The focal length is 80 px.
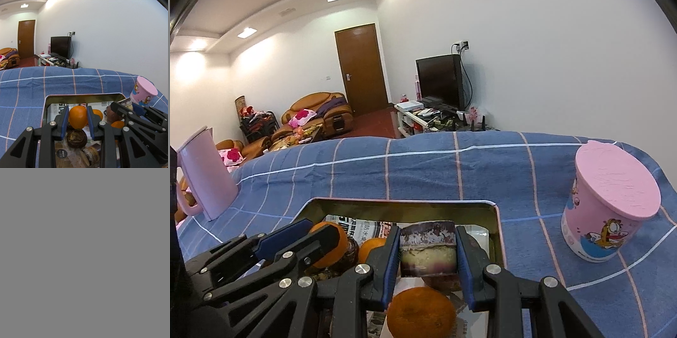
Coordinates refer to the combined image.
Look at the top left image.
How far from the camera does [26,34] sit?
8.258ft

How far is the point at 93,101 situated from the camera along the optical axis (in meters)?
0.21

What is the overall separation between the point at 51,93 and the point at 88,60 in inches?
46.46

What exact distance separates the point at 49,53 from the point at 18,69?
6.782 ft

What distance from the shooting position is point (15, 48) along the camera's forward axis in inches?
88.78

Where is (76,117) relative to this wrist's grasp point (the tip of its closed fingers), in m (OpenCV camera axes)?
(0.000, 0.006, -0.021)

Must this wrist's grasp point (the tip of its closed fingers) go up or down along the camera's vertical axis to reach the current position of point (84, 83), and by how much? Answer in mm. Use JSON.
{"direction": "up", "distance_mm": 44}

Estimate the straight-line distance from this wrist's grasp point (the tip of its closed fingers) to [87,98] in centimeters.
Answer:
6.5

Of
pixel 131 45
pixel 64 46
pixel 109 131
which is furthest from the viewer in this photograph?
pixel 64 46

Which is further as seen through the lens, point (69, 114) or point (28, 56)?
point (28, 56)

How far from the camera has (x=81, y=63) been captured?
1417 mm

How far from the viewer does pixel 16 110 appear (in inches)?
5.61

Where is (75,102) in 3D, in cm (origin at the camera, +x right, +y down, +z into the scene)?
(-2.0, 4.6, 19.0)

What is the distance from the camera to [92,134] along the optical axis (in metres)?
0.07

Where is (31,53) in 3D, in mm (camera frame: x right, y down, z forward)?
(-2686, -1662, 3221)

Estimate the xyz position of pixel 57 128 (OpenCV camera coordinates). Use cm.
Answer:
(-2.6, 4.4, 6.7)

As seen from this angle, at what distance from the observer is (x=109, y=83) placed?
0.879 ft

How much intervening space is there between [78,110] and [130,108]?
0.309 ft

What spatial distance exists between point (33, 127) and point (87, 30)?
1402mm

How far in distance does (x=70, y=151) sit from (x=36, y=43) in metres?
4.15

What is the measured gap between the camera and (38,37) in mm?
2694

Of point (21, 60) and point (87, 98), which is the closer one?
point (87, 98)

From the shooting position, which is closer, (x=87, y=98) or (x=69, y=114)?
(x=69, y=114)

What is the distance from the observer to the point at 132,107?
12.4 centimetres

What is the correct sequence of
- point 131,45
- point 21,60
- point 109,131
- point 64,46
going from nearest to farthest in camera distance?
1. point 109,131
2. point 131,45
3. point 64,46
4. point 21,60

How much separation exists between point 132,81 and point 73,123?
0.32 meters

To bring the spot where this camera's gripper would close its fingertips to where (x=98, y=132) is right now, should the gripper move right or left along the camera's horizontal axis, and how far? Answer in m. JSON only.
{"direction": "right", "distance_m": 0.025}
